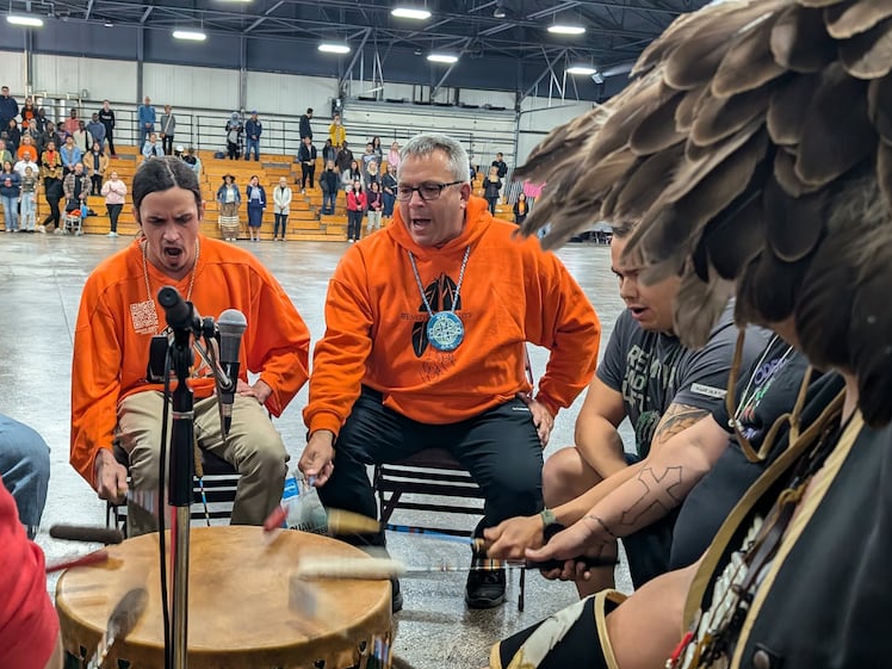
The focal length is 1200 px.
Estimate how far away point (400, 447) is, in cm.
304.3
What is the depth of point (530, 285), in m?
3.122
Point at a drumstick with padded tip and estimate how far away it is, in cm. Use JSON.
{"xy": [109, 639], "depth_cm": 172.6}
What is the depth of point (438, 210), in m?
3.055
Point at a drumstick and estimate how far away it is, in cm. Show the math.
Location: (394, 567)
Opposite edges: (295, 573), (537, 567)
Apparent span = √((537 − 295)² + (573 − 567)²) = 242 px
Physical span ≈ 39.1 cm
Distance = focal length × physical span / apparent span = 1200 × 39.1 / 242 = 193.9 cm
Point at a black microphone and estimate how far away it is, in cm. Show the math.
Location: (229, 360)
Opposite edges: (225, 435), (231, 308)
Apparent span = √((231 − 225)² + (435 − 308)²) = 127 px
Physical span ≈ 18.3 cm
Distance = focal length × physical span / apparent span = 1200 × 18.3 / 127 = 172.9 cm
